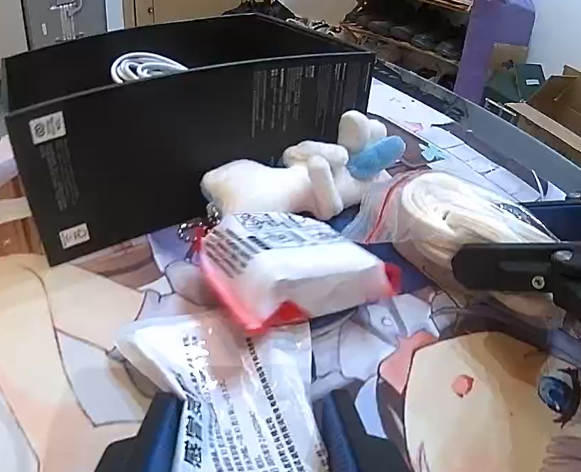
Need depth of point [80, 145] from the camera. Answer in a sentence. Relative to the camera, point [80, 145] sits at a depth of 6.0 inches.
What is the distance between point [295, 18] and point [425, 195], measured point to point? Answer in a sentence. From point [295, 18] to point [425, 195] it is 101.0 inches.
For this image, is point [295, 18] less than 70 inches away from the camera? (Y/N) N
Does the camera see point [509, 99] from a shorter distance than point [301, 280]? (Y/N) N
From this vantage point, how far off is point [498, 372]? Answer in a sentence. The depth of point [498, 372] is 6.0 inches.
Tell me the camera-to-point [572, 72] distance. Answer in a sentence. The estimated depth of point [572, 72] from the camera is 48.5 inches.
